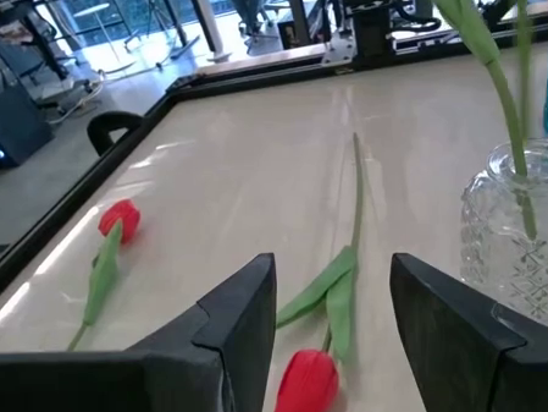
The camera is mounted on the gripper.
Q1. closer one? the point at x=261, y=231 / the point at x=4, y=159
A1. point at x=261, y=231

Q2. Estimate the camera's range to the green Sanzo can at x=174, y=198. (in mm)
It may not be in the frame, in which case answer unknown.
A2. unknown

